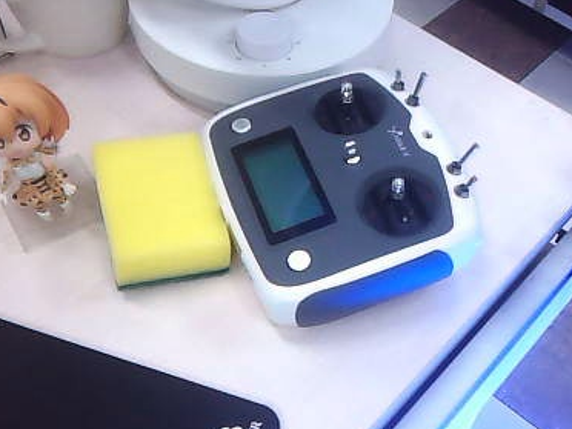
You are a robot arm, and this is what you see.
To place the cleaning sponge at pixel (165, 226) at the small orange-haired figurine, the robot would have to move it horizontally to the left in the image.
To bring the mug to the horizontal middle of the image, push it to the right.
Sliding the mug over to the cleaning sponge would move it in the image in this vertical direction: down.
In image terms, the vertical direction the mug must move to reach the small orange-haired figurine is down.
